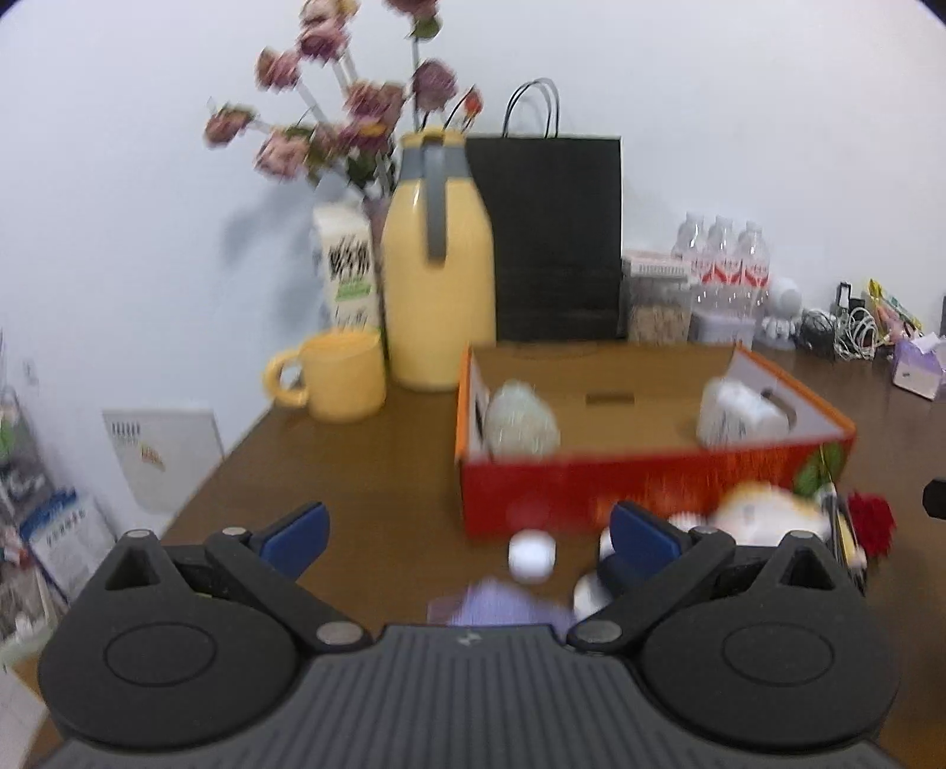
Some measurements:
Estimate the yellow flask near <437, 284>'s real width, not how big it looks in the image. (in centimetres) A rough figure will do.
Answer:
13
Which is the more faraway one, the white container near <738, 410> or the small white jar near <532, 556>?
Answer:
white container
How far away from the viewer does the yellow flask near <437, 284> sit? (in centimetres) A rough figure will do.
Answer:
49
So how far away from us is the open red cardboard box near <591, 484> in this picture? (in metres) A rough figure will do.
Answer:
0.27
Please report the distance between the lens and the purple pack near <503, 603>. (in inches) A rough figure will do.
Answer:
9
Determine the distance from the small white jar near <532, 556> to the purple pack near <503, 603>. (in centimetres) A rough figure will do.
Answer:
4
